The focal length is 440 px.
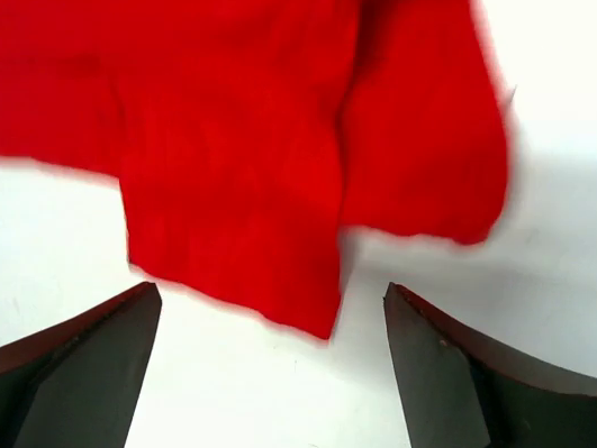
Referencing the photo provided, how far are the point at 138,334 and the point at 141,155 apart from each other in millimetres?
192

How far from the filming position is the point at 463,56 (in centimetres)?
20.7

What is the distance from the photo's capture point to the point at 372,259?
25.1cm

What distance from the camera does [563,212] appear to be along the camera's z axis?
209mm

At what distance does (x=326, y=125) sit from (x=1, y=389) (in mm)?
195

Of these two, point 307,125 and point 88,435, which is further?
point 307,125

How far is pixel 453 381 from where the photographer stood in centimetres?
8.7

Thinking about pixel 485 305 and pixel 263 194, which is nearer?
pixel 485 305

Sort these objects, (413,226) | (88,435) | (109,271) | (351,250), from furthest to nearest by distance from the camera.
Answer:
1. (109,271)
2. (351,250)
3. (413,226)
4. (88,435)

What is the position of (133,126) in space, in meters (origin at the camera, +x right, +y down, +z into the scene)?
(-0.109, -0.064, 0.290)

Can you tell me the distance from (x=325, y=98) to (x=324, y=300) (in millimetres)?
115

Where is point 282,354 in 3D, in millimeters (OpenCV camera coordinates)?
(-11, 87, 290)

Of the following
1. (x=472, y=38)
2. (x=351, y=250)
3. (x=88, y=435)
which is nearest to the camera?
(x=88, y=435)

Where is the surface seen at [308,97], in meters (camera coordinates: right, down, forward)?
(0.005, -0.066, 0.234)

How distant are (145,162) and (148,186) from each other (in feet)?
0.054

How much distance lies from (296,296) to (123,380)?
0.163 m

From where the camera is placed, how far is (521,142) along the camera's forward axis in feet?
0.690

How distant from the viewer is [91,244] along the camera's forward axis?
1.105 feet

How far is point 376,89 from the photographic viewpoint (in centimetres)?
22.3

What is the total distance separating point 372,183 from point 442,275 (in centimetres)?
6.3

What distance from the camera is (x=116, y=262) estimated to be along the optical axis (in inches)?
13.02

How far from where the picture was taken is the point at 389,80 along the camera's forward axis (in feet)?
0.722

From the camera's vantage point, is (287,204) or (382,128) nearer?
(382,128)
